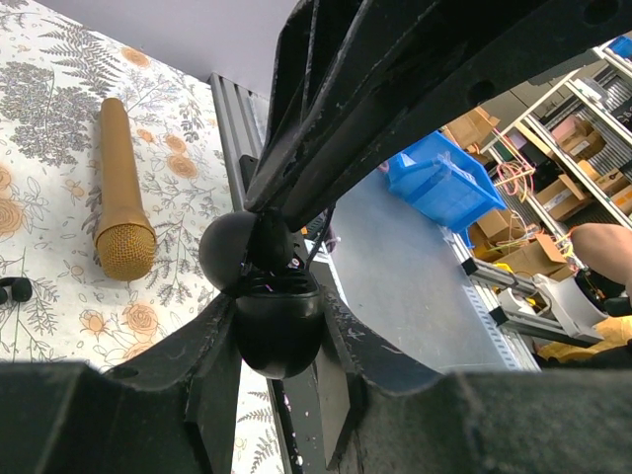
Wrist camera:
Of point x=523, y=127 and point x=620, y=282, the one nearer the lens is point x=620, y=282.
Relative to the camera, point x=472, y=64 is deeper than point x=604, y=446 by 95 millimeters.
The distance from the camera to point x=261, y=39 comes out to 693 millimeters.
Point x=629, y=161 and point x=523, y=127 sit about 913 millimeters from each other.
The camera sees point x=629, y=161 at a depth of 3516 millimeters.
The z-distance from the camera to point x=399, y=161 is 838 millimeters.
distance from point x=620, y=282 to point x=261, y=39 is roughly 836 millimeters
Taking depth into account, point x=472, y=64 and point x=399, y=161 are 726 millimeters apart.
